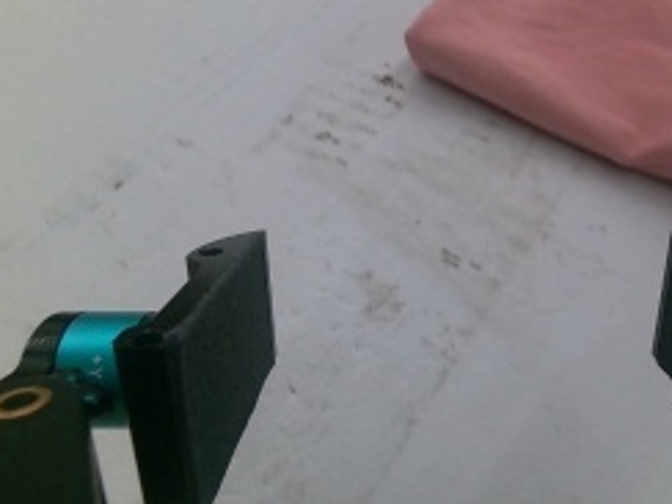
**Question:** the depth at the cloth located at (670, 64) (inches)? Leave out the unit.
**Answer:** 9

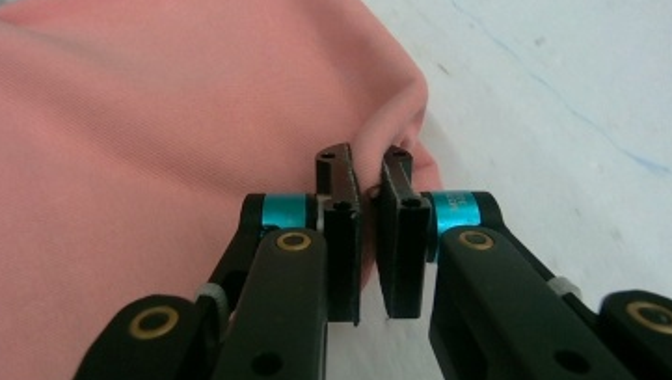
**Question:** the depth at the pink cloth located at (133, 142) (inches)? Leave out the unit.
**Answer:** 5

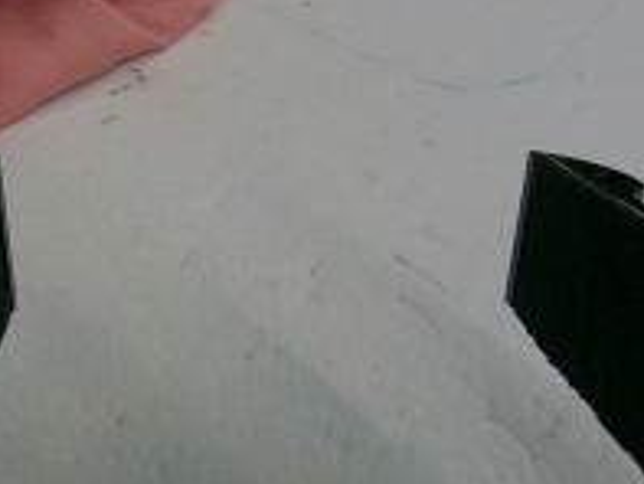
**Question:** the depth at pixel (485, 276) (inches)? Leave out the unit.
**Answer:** 6

